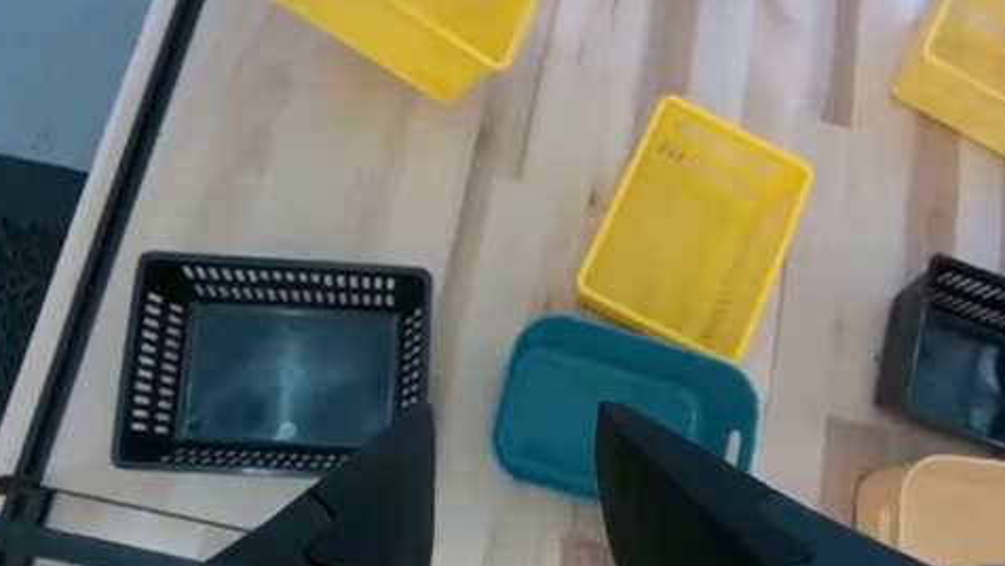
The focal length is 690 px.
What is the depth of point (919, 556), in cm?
46.0
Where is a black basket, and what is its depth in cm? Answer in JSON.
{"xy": [279, 345], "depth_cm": 41.5}
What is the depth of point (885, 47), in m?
0.554
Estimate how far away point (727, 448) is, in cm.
43.8
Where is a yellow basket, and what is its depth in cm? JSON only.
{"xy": [702, 218], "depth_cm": 50.2}
